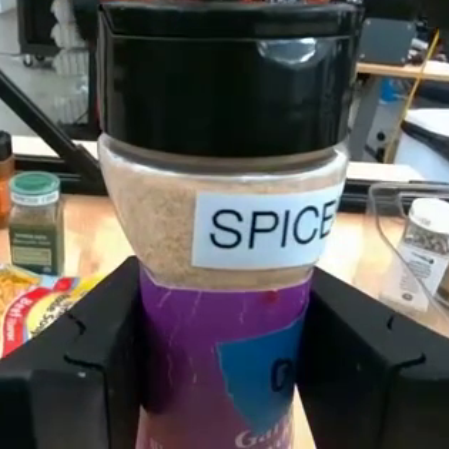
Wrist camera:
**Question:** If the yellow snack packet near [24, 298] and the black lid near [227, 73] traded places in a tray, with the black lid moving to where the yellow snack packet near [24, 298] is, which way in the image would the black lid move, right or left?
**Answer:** left

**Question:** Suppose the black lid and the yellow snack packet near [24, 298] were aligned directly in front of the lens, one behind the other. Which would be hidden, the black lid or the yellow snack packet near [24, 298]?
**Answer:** the yellow snack packet

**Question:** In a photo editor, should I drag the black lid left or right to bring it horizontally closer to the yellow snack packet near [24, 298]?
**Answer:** left

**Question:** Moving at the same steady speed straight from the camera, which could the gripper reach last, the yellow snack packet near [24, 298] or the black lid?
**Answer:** the yellow snack packet

